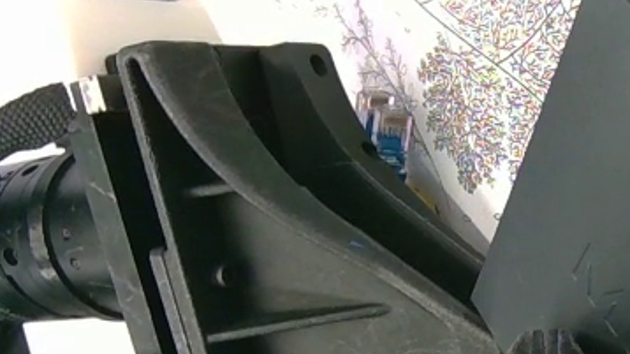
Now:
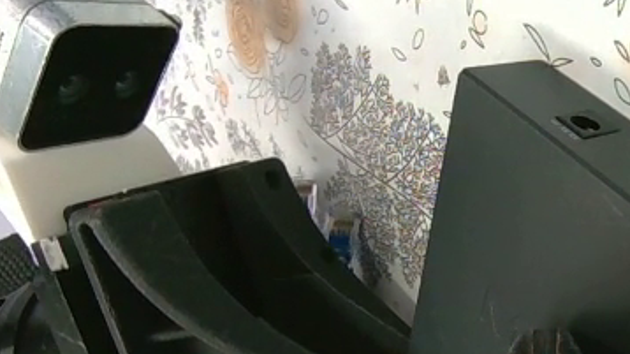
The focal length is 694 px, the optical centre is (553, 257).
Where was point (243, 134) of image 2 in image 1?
out of view
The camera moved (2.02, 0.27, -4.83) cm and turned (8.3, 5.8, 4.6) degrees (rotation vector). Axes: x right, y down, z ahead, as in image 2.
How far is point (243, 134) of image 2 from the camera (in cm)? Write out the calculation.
In image 1: out of view, so can't triangulate
Depth ≈ 32.6 cm
